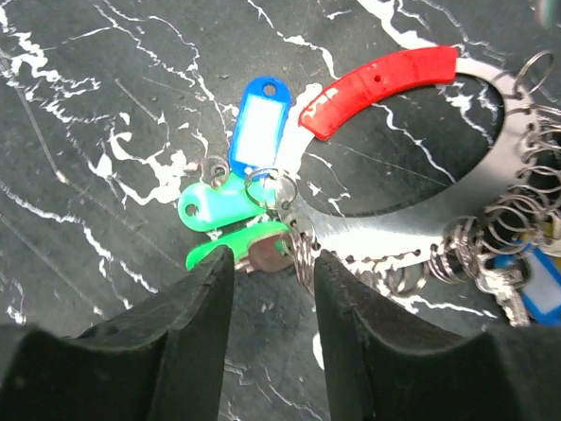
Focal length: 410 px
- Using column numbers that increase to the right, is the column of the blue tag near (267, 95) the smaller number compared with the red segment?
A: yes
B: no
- A
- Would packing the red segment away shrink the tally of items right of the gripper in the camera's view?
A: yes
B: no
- A
